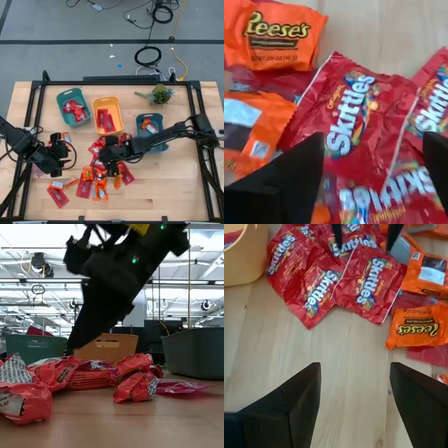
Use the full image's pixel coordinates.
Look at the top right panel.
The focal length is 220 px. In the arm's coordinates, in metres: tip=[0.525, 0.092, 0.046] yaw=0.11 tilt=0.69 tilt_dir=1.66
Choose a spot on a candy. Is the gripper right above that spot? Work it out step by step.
Candy: pixel (358, 114)
Where the gripper would land: (370, 145)
Error right in the picture ≈ -0.006 m
Error up in the picture ≈ 0.020 m
Picture right, in the arm's axes = (cos(yaw), sin(yaw)) = (cos(0.11), sin(0.11)) = (0.994, 0.110)
Picture up, in the arm's axes = (-sin(yaw), cos(yaw)) = (-0.110, 0.994)
Move = error right * picture right + error up * picture up = -0.006 * (0.994, 0.110) + 0.020 * (-0.110, 0.994) = (-0.008, 0.019) m
Goal = tip + move = (0.525, 0.092) + (-0.008, 0.019) = (0.517, 0.111) m
Length of the move = sqrt((-0.008)^2 + 0.019^2) = 0.021 m
Lined up (within 0.02 m)? 0.021 >= 0.02, so no
